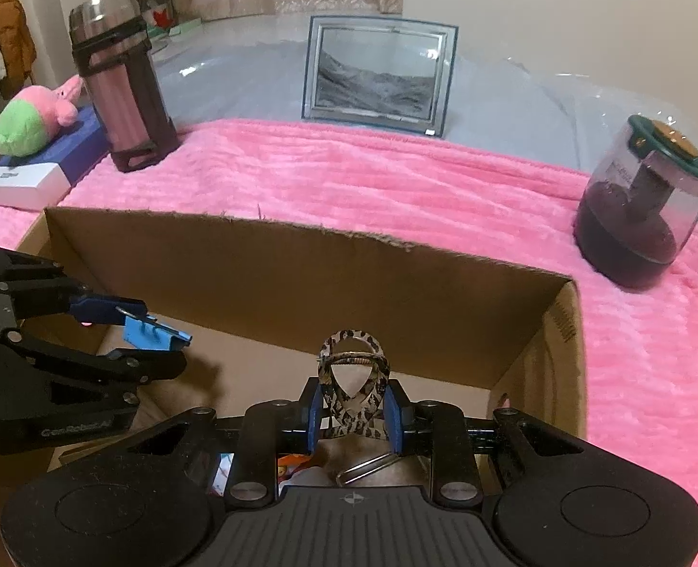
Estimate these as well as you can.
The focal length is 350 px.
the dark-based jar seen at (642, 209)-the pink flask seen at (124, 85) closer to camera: the dark-based jar
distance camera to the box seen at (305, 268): 16.8cm
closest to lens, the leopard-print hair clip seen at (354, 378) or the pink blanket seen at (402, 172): the leopard-print hair clip
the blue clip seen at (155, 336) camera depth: 18.6cm
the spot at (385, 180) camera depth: 36.9cm
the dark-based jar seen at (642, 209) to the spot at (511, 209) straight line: 14.4cm
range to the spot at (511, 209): 34.8cm
